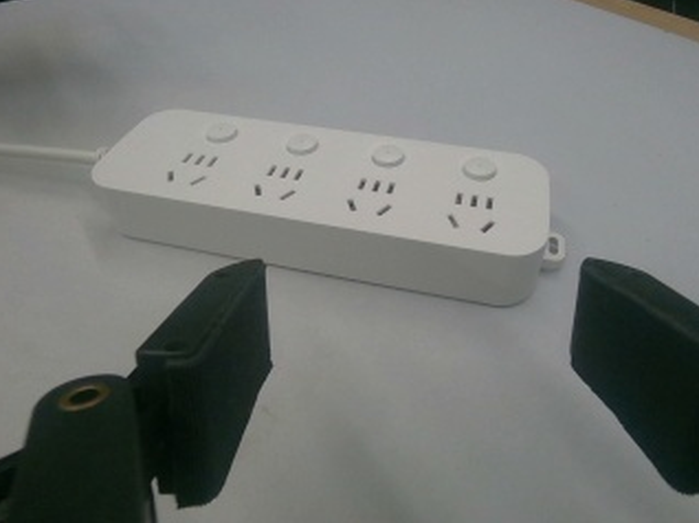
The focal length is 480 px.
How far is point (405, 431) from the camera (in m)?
0.164
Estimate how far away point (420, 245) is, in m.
0.185
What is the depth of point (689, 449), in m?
0.071
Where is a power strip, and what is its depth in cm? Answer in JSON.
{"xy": [396, 212], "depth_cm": 19.4}
